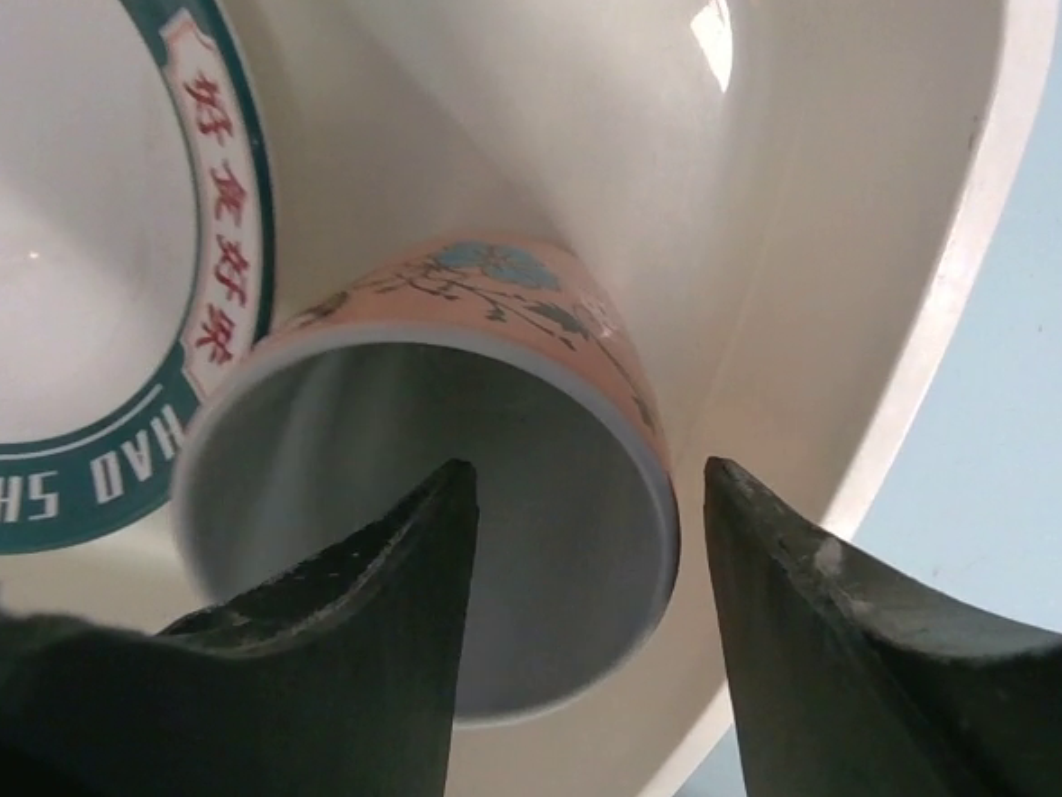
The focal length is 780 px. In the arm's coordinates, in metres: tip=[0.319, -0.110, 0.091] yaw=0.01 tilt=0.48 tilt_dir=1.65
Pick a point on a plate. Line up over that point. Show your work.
Plate: pixel (47, 206)
Where the gripper would land: (600, 344)
Error right in the picture ≈ -0.139 m
Error up in the picture ≈ 0.040 m
Picture right, in the arm's axes = (cos(yaw), sin(yaw)) = (cos(0.01), sin(0.01)) = (1.000, 0.010)
Picture up, in the arm's axes = (-sin(yaw), cos(yaw)) = (-0.010, 1.000)
Move = error right · picture right + error up · picture up = -0.139 · (1.000, 0.010) + 0.040 · (-0.010, 1.000) = (-0.139, 0.039) m
New position = tip + move = (0.319, -0.110) + (-0.139, 0.039) = (0.180, -0.071) m
Distance to move = √((-0.139)² + 0.039²) = 0.144 m
Lined up before the move (within 0.02 m)? 0.144 ≥ 0.02, so no
